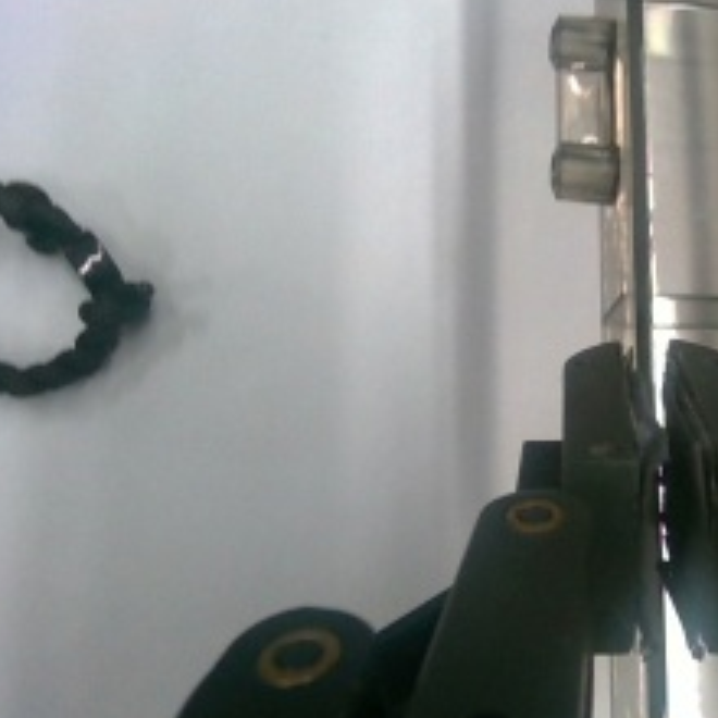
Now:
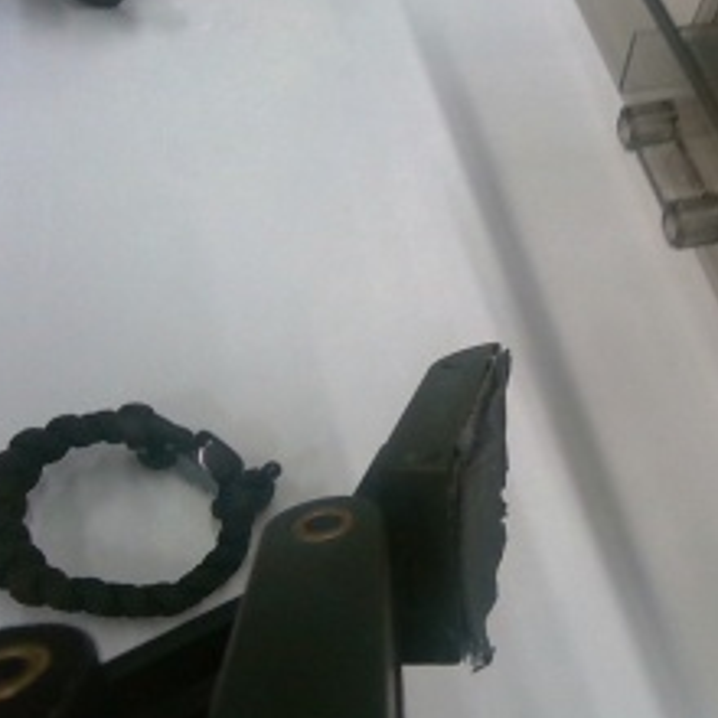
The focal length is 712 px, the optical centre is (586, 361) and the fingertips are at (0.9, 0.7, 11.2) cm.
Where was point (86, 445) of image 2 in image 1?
out of view
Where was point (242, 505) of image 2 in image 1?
[109, 313]
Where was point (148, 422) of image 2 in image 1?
[30, 206]
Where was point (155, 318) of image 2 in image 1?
[88, 100]
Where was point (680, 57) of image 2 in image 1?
out of view
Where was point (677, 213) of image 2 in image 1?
[563, 159]
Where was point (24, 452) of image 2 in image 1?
out of view
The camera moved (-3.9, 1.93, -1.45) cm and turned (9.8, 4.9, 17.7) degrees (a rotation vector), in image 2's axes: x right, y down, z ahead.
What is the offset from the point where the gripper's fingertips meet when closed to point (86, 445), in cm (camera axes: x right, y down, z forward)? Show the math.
Same point in image 1: out of view, so can't triangulate
Depth by eye ~ 16.8 cm
Right of the camera = (x - centre x) * depth / focal length = (86 - 586) * 16.8 / 712 = -11.8 cm
Down from the camera = (y - centre y) * depth / focal length = (445 - 361) * 16.8 / 712 = 2.0 cm
From the fingertips = (right, down, depth) - fingertips = (-11.8, 2.0, 16.8) - (0.9, 0.7, 11.2) = (-12.7, 1.3, 5.6) cm
Between the fingers? no
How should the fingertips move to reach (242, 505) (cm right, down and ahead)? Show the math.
Same point in image 1: (109, 313)
Lens distortion: small
With the camera's turn undone = (109, 313) rotated by (-9.8, -4.9, -17.7) degrees = (32, 605)
Shift in x = 32 - 242 = -210 px
Pixels from centre = 32 - 586 = -554 px
Depth = (focal length * move right - pixels from centre * move ahead) / shift = (712 * (-3.9) - (-554) * (-1.45)) / (-210) = (-2776.8 - 803.3) / (-210) = -3580.1 / (-210) = 17.0 cm
Right of the camera = (x - centre x) * depth / focal length = (242 - 586) * 17.0 / 712 = -8.2 cm
Down from the camera = (y - centre y) * depth / focal length = (505 - 361) * 17.0 / 712 = 3.4 cm
From the fingertips = (right, down, depth) - fingertips = (-8.2, 3.4, 17.0) - (0.9, 0.7, 11.2) = (-9.1, 2.7, 5.8) cm
Between the fingers? no
